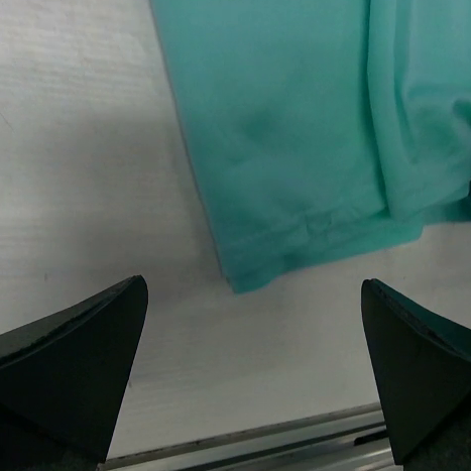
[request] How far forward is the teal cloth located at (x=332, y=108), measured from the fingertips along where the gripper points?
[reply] about 8.4 centimeters
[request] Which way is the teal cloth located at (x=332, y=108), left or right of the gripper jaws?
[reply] right
